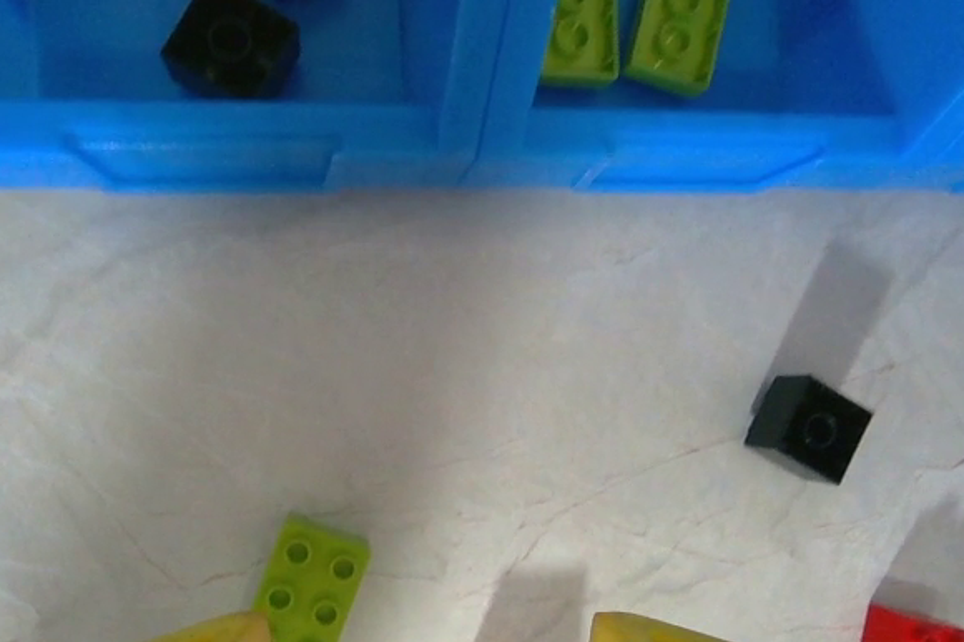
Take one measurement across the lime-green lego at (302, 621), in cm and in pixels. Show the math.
Real size ≈ 3.1 cm
Edge pixels: (254, 603), (340, 636)
Apparent size = √((340 - 254)² + (636 - 603)²) = 92 px
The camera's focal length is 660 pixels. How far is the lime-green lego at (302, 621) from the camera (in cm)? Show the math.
Distance = focal length · real size / apparent size = 660 · 3.1 / 92 = 22.2 cm
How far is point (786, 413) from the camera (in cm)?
24.1
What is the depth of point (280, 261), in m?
0.234
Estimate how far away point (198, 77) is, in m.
0.208
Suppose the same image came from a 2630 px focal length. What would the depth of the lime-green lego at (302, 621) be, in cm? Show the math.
Distance = focal length · real size / apparent size = 2630 · 3.1 / 92 = 88.6 cm
